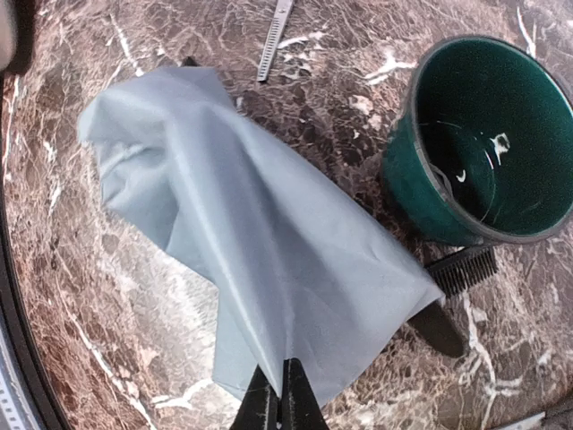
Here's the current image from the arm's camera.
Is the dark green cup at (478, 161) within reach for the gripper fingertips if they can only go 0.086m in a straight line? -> Nope
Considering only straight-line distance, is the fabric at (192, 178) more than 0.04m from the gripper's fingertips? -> Yep
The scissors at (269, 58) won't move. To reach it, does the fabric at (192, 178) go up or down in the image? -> up
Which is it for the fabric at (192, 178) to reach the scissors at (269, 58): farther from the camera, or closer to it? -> farther
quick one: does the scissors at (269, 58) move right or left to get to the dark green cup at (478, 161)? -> right
